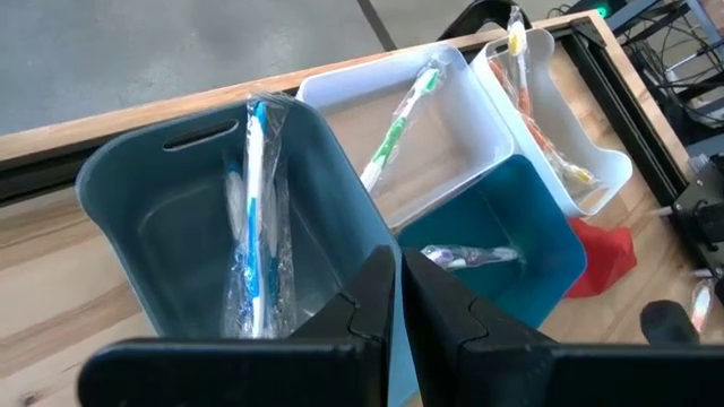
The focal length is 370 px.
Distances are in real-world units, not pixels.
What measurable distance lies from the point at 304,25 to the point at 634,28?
6.663ft

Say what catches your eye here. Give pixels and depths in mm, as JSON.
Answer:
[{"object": "grey bin", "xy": [147, 226], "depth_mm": 245}, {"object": "blue toothbrush", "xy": [255, 215], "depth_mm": 218}]

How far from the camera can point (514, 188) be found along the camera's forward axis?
373mm

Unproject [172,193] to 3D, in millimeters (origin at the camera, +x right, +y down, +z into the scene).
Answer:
(-134, -9, 255)

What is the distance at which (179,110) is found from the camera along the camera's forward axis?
28.3 cm

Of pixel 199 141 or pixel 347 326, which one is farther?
pixel 199 141

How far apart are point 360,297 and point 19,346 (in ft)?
0.79

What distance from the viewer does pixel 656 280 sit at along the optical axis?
495 mm

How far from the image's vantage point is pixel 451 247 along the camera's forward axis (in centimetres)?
28.9

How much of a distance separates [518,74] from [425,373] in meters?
0.38

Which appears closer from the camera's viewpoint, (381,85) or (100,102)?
(381,85)

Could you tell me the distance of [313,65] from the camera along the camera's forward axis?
4.763 ft

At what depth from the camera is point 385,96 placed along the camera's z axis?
357 millimetres

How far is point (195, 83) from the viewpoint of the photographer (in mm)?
1209

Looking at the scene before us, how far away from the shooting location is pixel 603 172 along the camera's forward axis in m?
0.41

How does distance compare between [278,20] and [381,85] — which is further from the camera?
[278,20]

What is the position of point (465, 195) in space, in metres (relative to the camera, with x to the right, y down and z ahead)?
(0.108, -0.012, 0.391)

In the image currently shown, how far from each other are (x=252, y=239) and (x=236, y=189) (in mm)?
51
